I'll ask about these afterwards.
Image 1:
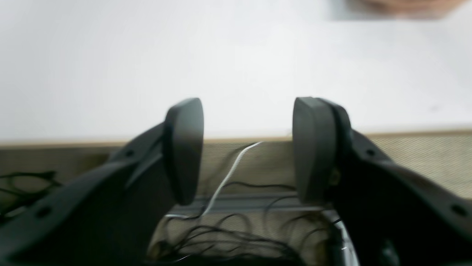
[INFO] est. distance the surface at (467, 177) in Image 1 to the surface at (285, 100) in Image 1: 1.058 metres
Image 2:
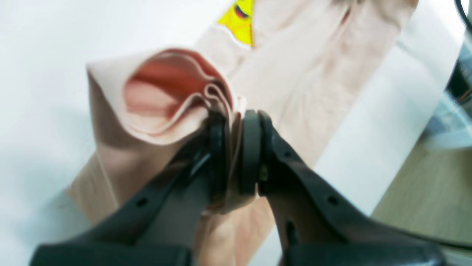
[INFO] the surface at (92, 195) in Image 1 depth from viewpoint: 0.065 metres
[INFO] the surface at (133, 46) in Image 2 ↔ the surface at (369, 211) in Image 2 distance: 0.318 metres
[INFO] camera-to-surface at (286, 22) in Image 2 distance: 0.239 metres
